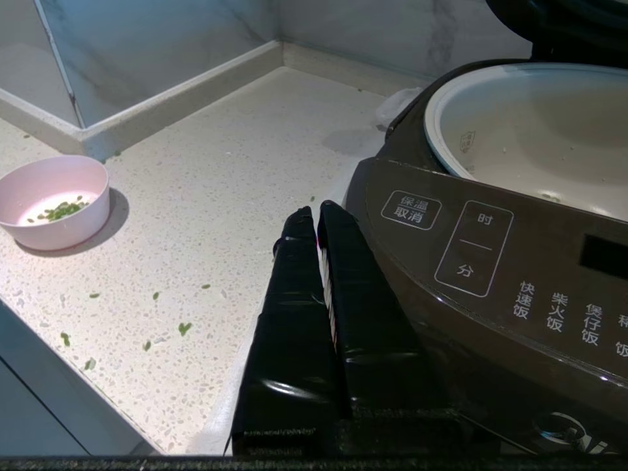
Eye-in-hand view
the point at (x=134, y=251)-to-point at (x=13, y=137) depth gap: 14 centimetres
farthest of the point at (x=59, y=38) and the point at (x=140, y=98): The point at (x=140, y=98)
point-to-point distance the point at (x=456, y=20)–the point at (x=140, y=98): 44 centimetres
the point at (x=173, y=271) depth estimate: 40 centimetres
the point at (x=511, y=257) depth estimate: 16 centimetres
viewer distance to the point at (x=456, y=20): 59 centimetres
